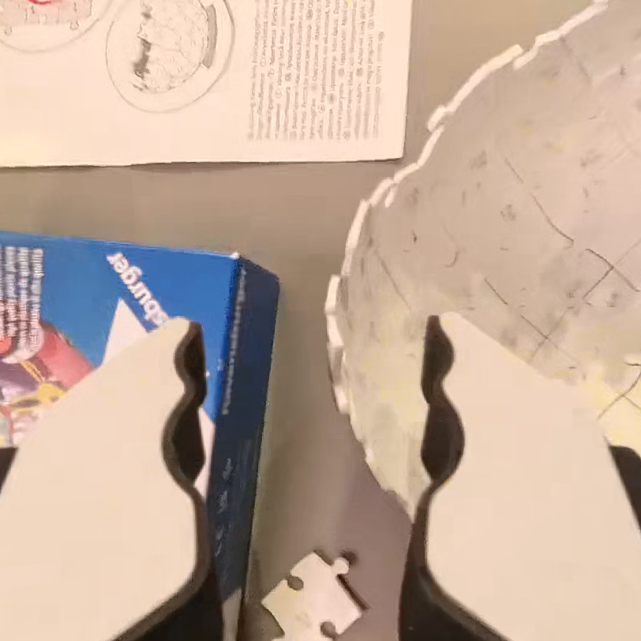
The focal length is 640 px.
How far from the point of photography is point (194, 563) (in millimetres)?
71

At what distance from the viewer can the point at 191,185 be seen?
23.7 centimetres

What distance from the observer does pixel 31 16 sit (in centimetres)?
25.6

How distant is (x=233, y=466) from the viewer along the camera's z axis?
195mm

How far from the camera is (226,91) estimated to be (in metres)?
0.236

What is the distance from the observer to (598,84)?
0.502 ft

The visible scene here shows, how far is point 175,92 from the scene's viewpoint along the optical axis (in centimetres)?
24.0

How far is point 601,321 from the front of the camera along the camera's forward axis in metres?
0.194
